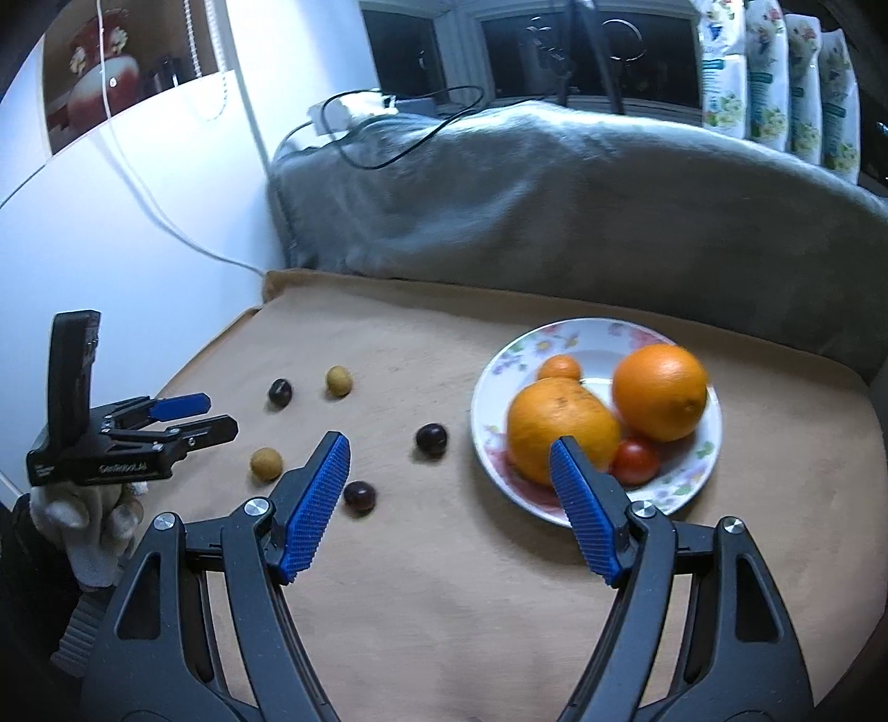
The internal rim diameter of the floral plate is 168 mm.
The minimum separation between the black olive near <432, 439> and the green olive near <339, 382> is 97 mm.
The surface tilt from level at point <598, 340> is 31°.
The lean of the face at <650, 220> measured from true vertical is 3°.
